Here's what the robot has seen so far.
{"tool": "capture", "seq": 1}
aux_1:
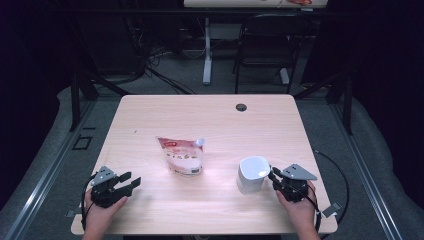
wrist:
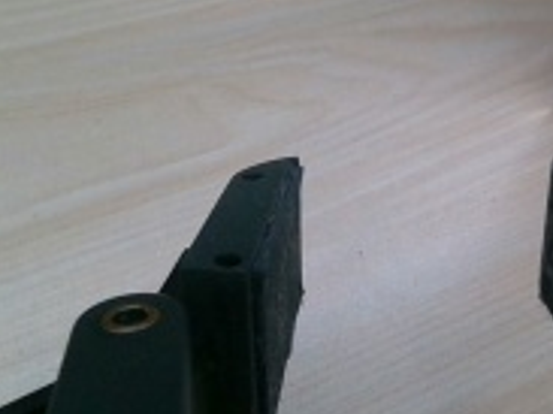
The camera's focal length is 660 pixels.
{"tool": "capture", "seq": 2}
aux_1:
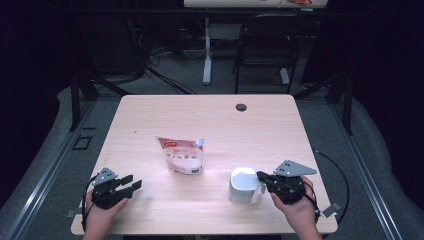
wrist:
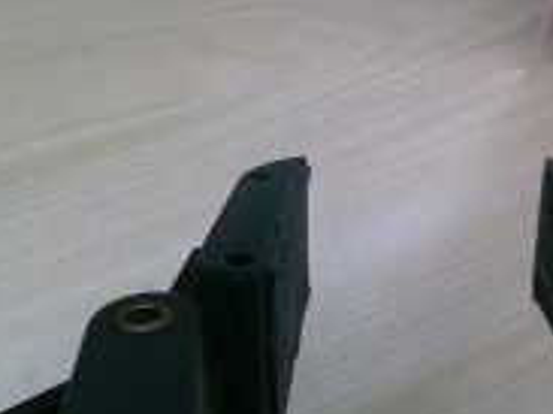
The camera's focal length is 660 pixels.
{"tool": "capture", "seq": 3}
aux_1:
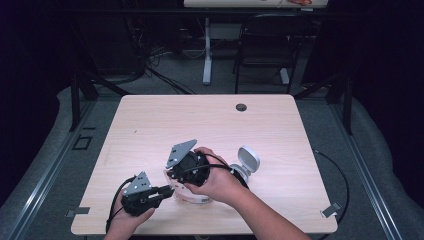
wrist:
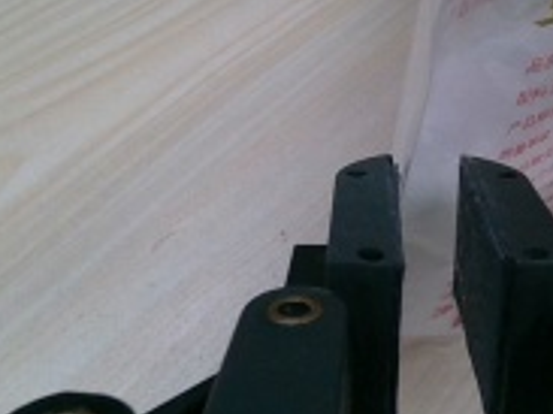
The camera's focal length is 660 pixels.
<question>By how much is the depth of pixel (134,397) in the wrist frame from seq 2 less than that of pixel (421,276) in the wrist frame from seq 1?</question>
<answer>9.9 centimeters</answer>
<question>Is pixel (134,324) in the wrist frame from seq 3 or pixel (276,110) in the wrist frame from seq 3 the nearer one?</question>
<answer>pixel (134,324) in the wrist frame from seq 3</answer>
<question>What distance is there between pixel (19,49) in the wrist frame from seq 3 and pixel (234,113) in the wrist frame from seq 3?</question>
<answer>roughly 8.5 centimeters</answer>
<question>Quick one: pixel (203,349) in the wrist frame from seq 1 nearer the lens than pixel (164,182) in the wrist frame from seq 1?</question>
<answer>yes</answer>
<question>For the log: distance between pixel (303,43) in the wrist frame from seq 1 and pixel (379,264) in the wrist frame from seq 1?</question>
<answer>roughly 8.5 centimeters</answer>
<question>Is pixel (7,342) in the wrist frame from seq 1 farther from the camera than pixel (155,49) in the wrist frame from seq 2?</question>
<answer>no</answer>
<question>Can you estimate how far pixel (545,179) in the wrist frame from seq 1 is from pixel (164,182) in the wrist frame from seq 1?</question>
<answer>roughly 10.7 centimeters</answer>
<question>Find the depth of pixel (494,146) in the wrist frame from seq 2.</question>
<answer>roughly 17.8 centimeters</answer>
